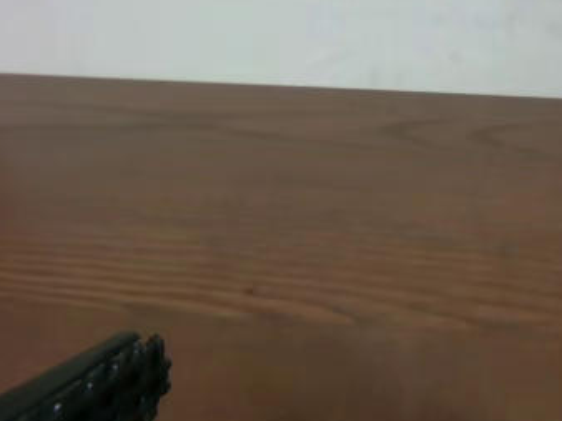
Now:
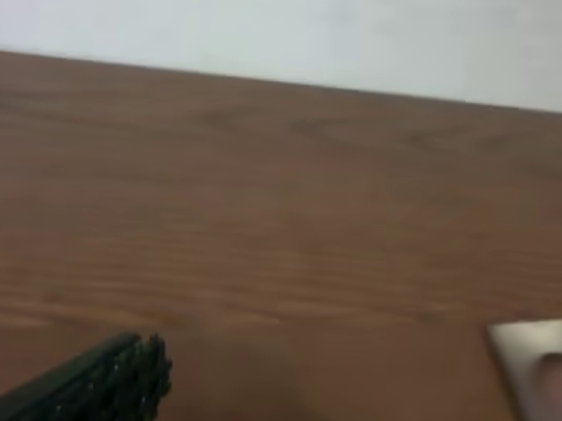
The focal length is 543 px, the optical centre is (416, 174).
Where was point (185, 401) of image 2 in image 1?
[379, 402]
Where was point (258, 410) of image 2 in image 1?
[456, 417]
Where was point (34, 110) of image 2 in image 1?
[233, 129]
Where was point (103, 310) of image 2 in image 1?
[297, 305]
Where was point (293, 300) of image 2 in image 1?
[484, 303]
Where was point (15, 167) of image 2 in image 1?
[219, 176]
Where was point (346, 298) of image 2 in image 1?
[542, 304]
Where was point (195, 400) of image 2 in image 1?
[389, 401]
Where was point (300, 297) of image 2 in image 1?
[491, 300]
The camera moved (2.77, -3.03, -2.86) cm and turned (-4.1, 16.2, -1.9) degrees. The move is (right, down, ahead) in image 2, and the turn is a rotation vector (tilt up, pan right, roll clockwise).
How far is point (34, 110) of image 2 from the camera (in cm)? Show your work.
Match in image 1: (233, 129)
Lens distortion: too large to triangulate
Depth ≈ 47.5 cm
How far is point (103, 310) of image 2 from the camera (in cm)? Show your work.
Match in image 1: (297, 305)
Lens distortion: small
With the camera's turn undone = (297, 305) rotated by (4.1, -16.2, 1.9) degrees = (120, 269)
Disparity in y = 269 - 310 = -41 px
Pixels from centre = 269 - 174 = 95 px
Depth = (focal length × move down - pixels from centre × move ahead) / disparity = (543 × (-3.03) - 95 × (-2.86)) / (-41) = (-1645.29 - (-271.7)) / (-41) = -1373.59 / (-41) = 33.5 cm
